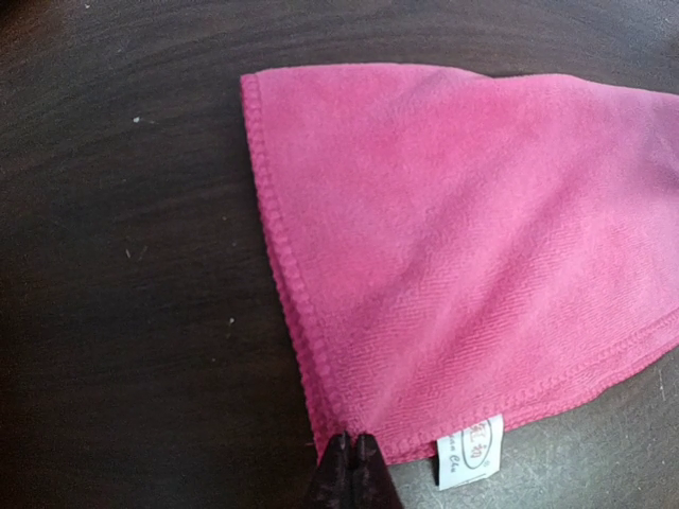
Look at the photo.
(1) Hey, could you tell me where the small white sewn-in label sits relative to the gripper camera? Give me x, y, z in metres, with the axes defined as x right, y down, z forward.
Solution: (0.040, 0.063, 0.105)
